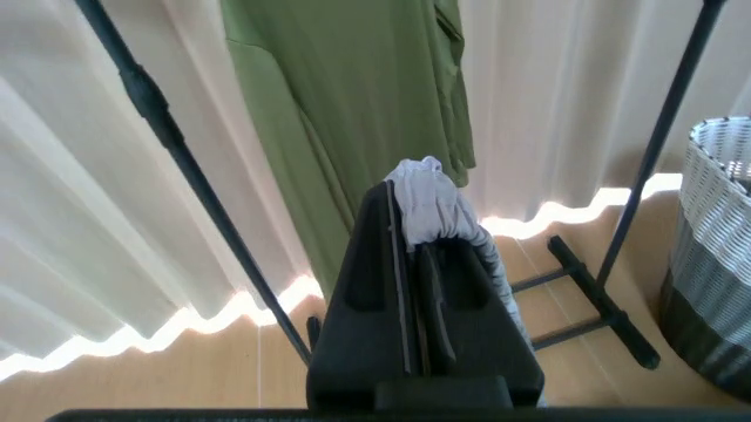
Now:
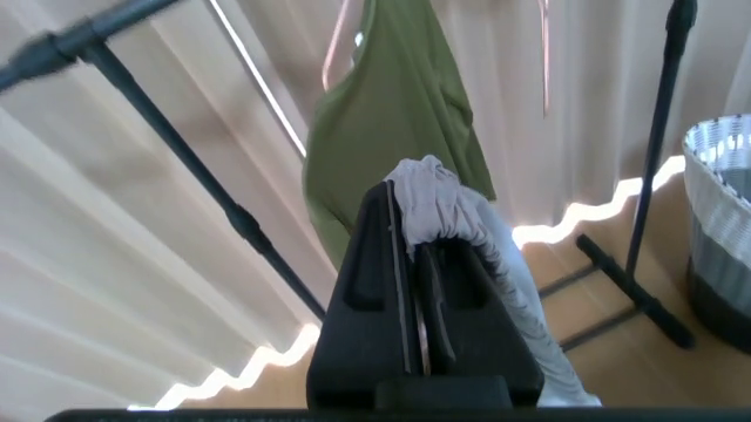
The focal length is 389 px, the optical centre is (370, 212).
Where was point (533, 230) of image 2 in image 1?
[504, 223]
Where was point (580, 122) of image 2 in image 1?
[576, 107]
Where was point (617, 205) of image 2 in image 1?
[595, 212]
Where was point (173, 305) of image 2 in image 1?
[76, 235]
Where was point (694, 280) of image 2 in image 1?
[669, 297]
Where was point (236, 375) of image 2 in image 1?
[147, 336]
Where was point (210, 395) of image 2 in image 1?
[113, 354]
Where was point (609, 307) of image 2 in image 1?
[573, 316]
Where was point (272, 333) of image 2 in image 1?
[197, 292]
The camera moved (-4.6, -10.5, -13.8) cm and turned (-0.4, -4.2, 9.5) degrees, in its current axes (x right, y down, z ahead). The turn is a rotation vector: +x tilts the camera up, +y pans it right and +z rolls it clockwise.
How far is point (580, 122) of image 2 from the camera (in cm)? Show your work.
Match in image 1: (576, 107)
Lens distortion: small
Without the rotation = (576, 107) rotated by (0.4, 4.2, -9.5) degrees = (593, 63)
Shift in y = 63 − 122 = -59 px
Pixels from centre = 63 − 212 = -149 px
Depth = (focal length × move down − pixels from centre × move ahead) / shift = (389 × (-10.5) − (-149) × (-13.8)) / (-59) = (-4084.5 − 2056.2) / (-59) = -6140.7 / (-59) = 104.1 cm
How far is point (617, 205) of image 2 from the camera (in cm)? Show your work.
Match in image 1: (595, 212)
Lens distortion: small
Without the rotation = (595, 212) rotated by (0.4, 4.2, -9.5) degrees = (631, 168)
Shift in y = 168 − 205 = -37 px
Pixels from centre = 168 − 212 = -44 px
Depth = (focal length × move down − pixels from centre × move ahead) / shift = (389 × (-10.5) − (-44) × (-13.8)) / (-37) = (-4084.5 − 607.2) / (-37) = -4691.7 / (-37) = 126.8 cm
